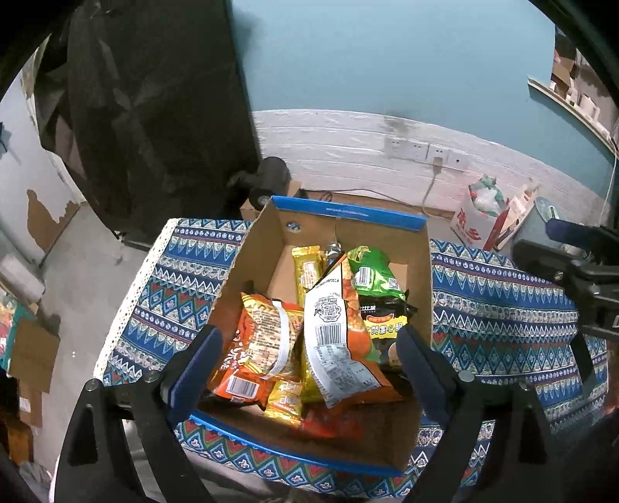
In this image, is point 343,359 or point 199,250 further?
point 199,250

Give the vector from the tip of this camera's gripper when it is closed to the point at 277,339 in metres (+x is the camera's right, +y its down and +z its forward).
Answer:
(-0.029, 0.041, 0.089)

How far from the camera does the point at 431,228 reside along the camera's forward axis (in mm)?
920

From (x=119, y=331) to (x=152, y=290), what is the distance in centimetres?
11.1

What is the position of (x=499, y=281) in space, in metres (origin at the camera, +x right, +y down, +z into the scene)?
(0.367, 0.039, 0.347)

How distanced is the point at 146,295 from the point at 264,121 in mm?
765

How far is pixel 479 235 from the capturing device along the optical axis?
714 mm

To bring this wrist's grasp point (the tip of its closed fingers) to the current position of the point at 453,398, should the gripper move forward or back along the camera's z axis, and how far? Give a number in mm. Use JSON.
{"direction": "back", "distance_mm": 72}

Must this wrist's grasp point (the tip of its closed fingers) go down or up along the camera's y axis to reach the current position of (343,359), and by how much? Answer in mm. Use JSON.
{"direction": "down", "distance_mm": 54}

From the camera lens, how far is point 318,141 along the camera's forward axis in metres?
0.846

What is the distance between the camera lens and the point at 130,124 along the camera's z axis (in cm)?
35.2

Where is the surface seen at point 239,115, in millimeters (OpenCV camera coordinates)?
(-244, -516, 709)

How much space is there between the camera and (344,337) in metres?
0.216

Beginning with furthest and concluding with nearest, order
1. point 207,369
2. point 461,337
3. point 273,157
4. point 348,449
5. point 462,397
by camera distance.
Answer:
point 273,157, point 461,337, point 348,449, point 207,369, point 462,397

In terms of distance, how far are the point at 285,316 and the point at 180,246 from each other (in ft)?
1.122

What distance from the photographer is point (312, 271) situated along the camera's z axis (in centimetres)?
32.5

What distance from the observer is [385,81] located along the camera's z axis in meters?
0.589

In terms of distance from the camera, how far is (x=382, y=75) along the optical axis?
572 mm

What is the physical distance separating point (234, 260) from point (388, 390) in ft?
0.713

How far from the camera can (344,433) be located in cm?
21.2

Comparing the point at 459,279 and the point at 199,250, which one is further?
the point at 199,250

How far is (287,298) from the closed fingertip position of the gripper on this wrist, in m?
0.244

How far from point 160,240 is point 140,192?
20.1 centimetres

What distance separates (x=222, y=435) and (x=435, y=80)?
1021 mm

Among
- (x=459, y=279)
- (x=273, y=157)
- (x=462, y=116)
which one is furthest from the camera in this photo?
(x=273, y=157)

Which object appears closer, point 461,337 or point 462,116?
point 461,337

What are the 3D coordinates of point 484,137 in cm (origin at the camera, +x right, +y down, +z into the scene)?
(65.3, -45.6, 61.2)
